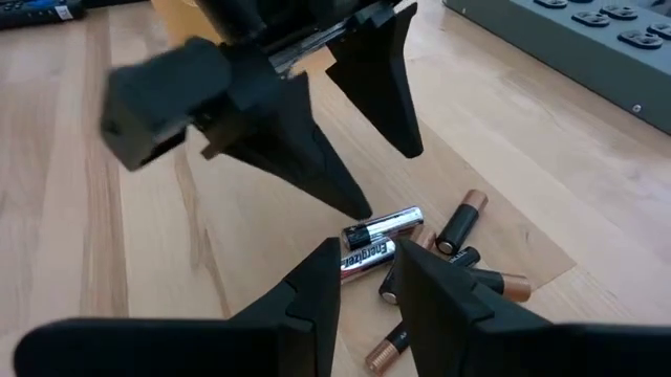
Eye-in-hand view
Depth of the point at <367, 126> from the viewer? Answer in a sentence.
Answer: The point at <367, 126> sits 27.9 cm from the camera.
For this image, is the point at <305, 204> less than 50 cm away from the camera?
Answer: yep
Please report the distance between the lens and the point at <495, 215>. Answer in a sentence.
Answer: The camera sees the point at <495, 215> at a depth of 21.7 cm.
